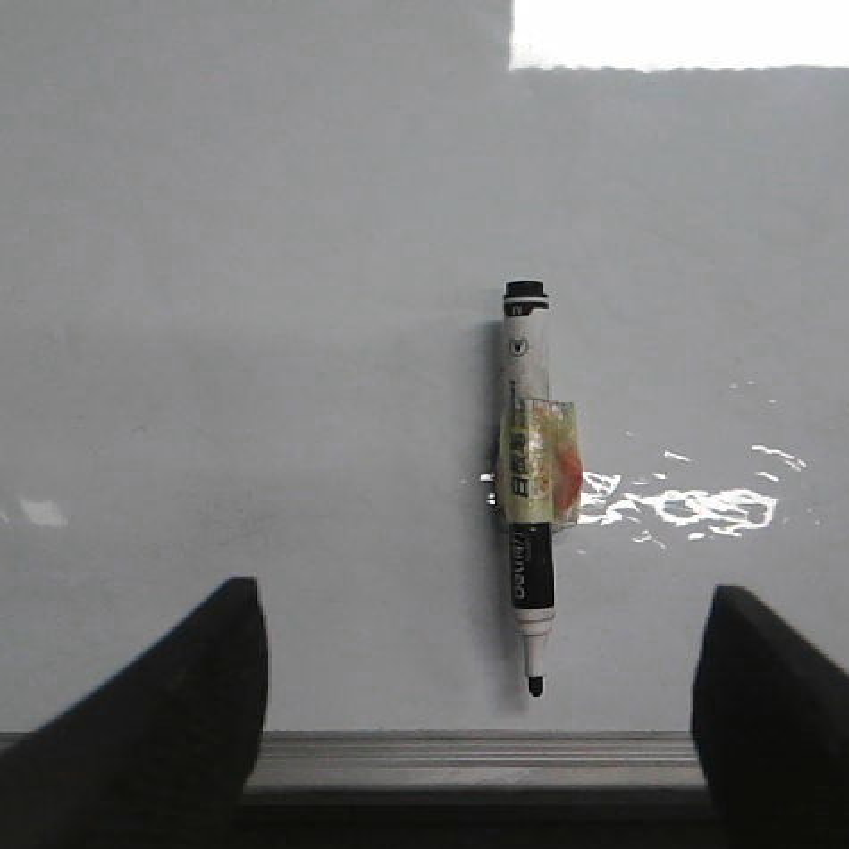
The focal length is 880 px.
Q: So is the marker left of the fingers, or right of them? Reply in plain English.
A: I'm going with right.
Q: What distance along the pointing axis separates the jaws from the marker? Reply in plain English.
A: That'd be 18.1 cm.
